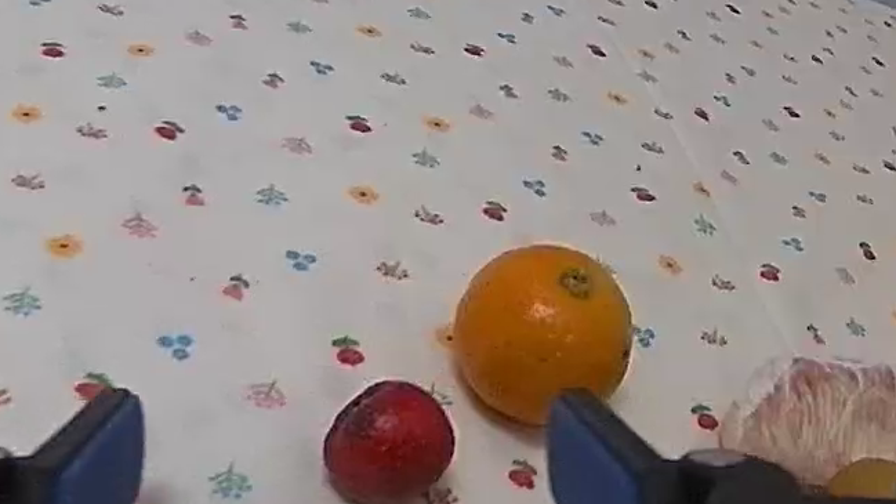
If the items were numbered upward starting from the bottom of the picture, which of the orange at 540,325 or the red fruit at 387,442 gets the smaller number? the red fruit
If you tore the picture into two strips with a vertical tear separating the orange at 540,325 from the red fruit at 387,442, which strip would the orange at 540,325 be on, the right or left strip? right
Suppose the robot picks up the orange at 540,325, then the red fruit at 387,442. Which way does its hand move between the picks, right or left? left
